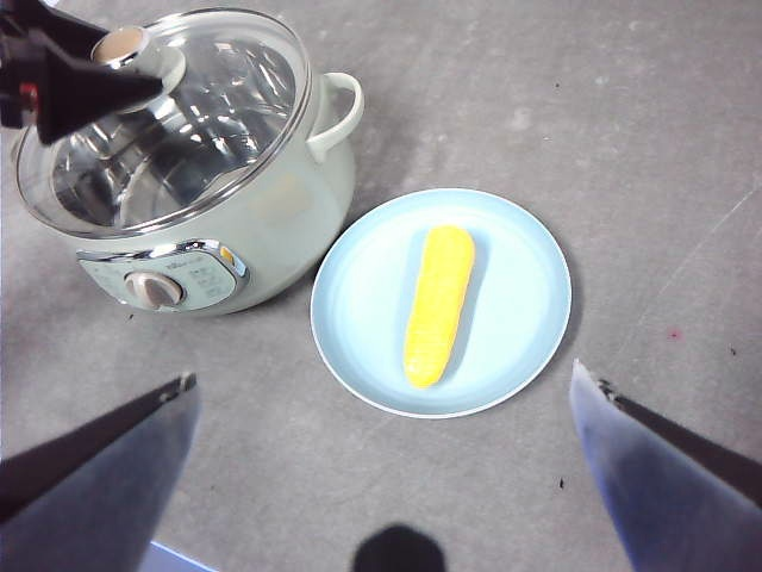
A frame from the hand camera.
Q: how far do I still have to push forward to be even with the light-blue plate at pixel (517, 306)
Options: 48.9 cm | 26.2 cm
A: 26.2 cm
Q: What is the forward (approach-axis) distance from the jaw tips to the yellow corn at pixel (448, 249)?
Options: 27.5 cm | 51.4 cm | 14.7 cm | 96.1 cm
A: 27.5 cm
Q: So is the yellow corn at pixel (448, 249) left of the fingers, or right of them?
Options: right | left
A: right
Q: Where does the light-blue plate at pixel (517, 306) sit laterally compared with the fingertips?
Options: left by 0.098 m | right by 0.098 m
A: right by 0.098 m
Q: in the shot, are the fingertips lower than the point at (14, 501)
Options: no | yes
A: no
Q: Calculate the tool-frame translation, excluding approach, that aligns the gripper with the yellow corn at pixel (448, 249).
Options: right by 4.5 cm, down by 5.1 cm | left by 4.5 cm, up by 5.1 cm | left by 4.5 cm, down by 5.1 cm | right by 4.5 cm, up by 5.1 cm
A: right by 4.5 cm, down by 5.1 cm
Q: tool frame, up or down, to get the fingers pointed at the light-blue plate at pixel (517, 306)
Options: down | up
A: down
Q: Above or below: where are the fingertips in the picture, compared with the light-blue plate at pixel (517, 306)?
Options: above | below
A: below
